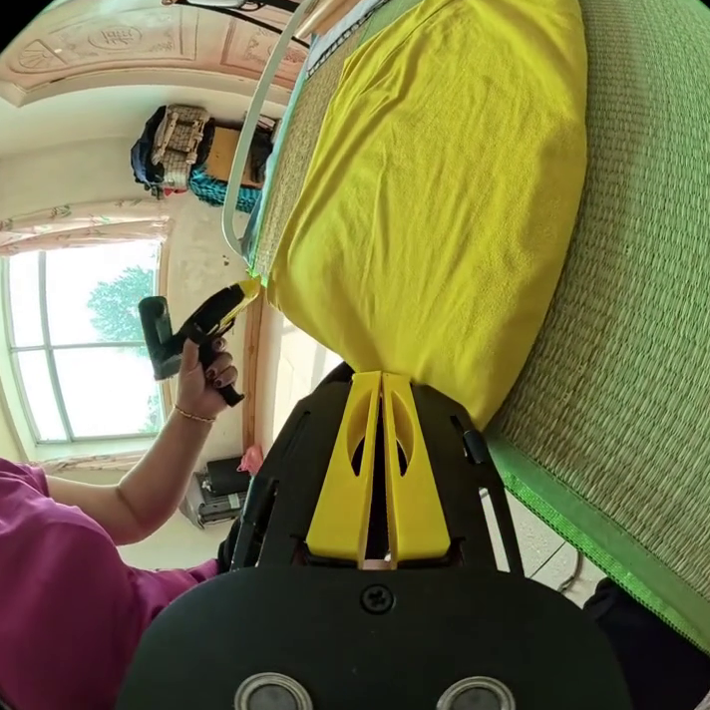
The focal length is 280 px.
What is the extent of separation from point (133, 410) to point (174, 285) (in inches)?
63.90

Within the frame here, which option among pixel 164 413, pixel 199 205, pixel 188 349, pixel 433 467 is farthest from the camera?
pixel 164 413

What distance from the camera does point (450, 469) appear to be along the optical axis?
7.4 centimetres

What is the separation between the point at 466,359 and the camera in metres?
0.13

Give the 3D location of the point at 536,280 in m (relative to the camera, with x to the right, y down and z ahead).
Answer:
(0.084, -0.037, 0.111)

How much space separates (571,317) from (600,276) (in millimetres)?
26

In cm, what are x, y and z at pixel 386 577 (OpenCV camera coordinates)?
(0.6, 4.4, 4.3)

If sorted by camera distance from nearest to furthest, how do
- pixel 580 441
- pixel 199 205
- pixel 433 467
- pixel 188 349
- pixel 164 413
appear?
pixel 433 467
pixel 580 441
pixel 188 349
pixel 199 205
pixel 164 413

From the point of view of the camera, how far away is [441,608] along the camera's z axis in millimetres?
36

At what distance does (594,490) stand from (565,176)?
153 millimetres

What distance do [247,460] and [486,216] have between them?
316.0 centimetres

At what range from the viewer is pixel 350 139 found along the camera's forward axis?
242 mm

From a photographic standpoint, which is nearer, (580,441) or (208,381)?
(580,441)

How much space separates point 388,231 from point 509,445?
162 millimetres

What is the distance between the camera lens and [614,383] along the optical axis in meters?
0.09

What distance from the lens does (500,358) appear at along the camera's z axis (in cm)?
12.4

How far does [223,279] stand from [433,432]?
2.86 m

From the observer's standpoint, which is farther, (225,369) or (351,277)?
(225,369)

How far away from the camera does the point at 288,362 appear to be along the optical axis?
2.26m

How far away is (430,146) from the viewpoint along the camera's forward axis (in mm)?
163

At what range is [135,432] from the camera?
9.096ft

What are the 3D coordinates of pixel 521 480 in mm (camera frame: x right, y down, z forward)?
(93, 68, 127)

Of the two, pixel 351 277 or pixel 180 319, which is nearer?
pixel 351 277
